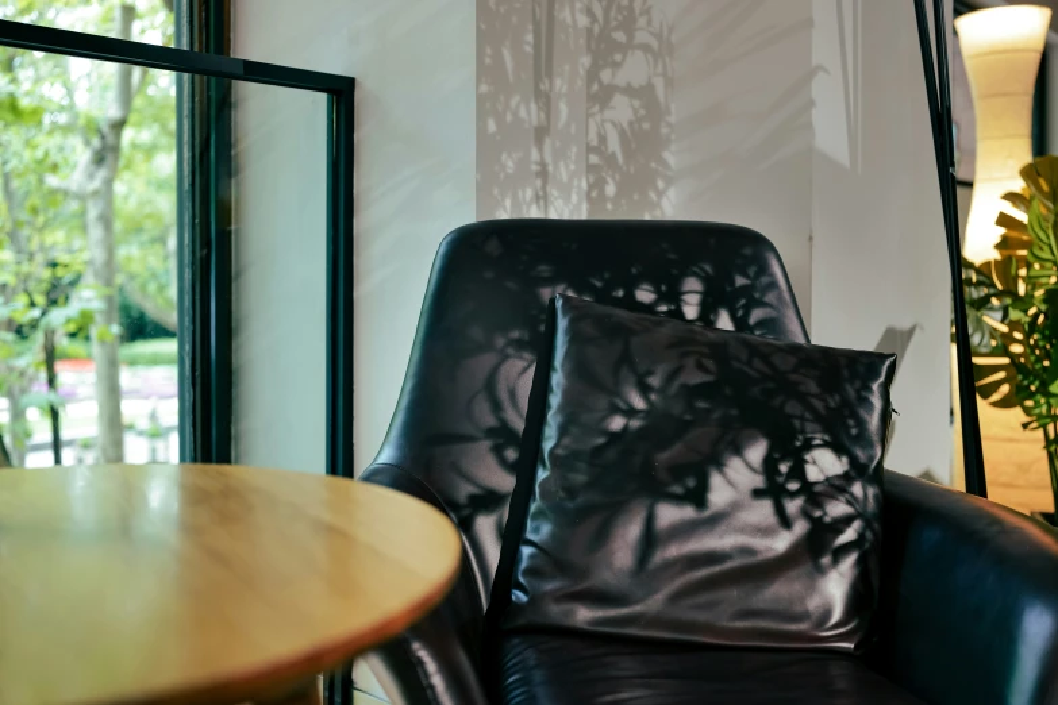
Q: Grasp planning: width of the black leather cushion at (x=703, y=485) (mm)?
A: 430 mm
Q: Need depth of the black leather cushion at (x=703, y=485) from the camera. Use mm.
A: 1877 mm
